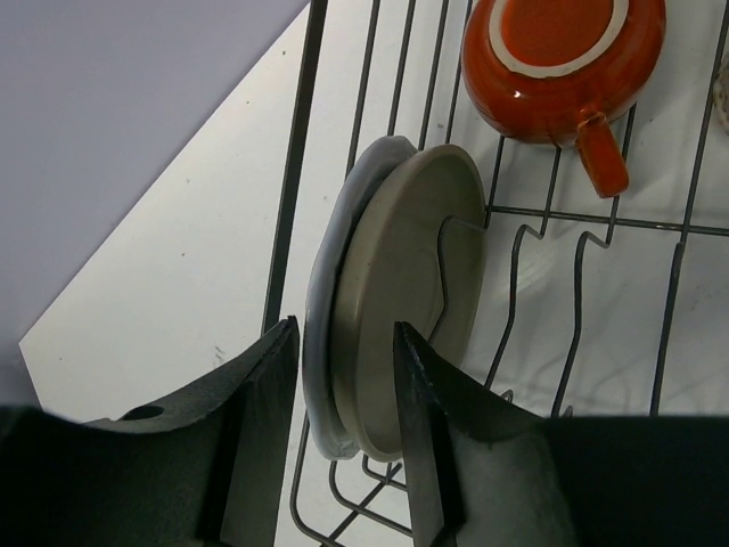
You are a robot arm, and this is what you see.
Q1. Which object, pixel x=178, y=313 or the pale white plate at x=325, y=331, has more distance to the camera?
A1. Of pixel x=178, y=313 and the pale white plate at x=325, y=331, the more remote from the camera is pixel x=178, y=313.

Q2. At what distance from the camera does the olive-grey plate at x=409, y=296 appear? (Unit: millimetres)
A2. The range from the camera to the olive-grey plate at x=409, y=296 is 198 millimetres.

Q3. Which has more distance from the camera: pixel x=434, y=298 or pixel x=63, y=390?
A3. Of pixel x=63, y=390 and pixel x=434, y=298, the one sitting further away is pixel x=63, y=390.

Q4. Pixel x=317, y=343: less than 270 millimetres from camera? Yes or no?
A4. yes

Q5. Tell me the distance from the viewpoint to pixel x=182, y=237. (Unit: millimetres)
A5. The distance between the camera and pixel x=182, y=237 comes out to 384 millimetres.

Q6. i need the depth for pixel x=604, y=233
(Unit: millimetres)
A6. The z-distance from the camera to pixel x=604, y=233 is 239 millimetres.

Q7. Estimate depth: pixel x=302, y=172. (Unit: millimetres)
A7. The camera sees pixel x=302, y=172 at a depth of 330 millimetres.

